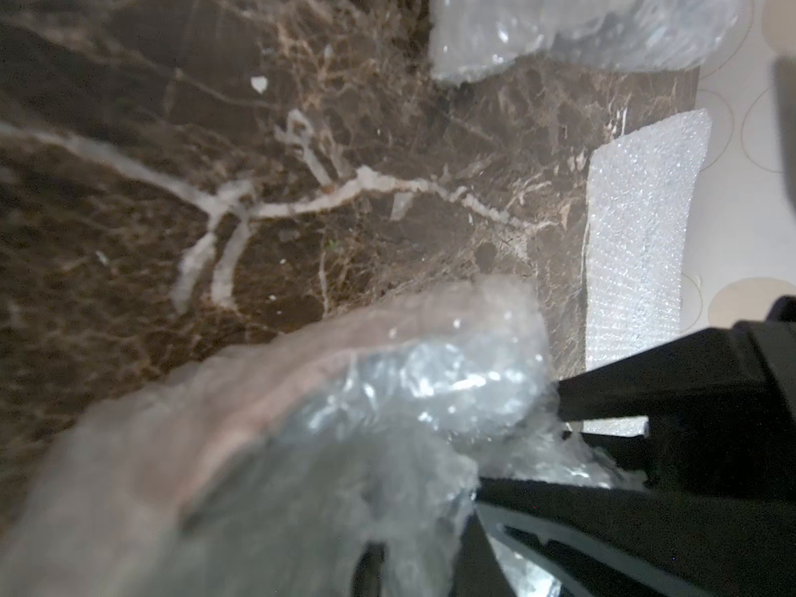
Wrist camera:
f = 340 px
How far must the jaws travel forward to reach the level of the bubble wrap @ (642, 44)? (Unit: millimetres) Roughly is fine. 67 mm
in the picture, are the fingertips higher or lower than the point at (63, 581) Higher
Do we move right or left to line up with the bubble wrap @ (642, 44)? Right
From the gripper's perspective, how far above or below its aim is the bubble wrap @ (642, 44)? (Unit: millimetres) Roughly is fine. Up: 106 mm
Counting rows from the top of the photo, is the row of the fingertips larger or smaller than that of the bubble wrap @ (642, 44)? Larger
